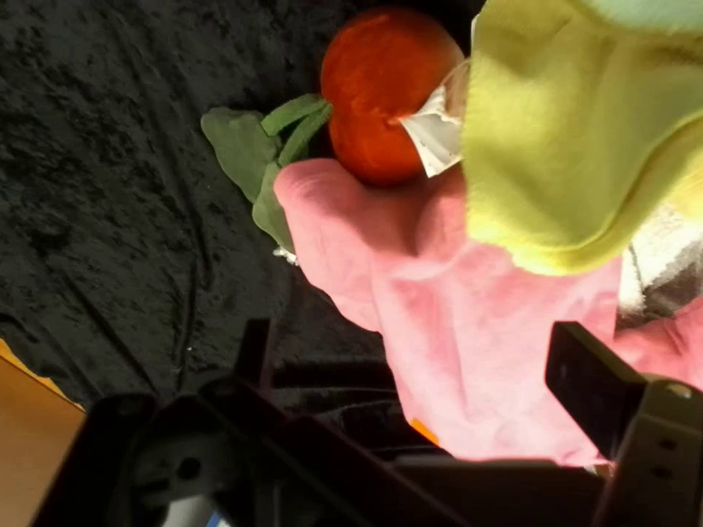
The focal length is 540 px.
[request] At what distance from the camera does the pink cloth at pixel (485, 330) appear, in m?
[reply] 0.23 m
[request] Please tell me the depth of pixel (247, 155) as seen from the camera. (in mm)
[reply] 305 mm
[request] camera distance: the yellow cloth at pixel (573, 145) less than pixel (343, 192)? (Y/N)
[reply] Y
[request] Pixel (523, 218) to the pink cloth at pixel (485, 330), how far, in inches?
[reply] 3 in
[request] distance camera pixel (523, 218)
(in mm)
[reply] 176 mm
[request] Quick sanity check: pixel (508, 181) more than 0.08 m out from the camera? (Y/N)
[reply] Y
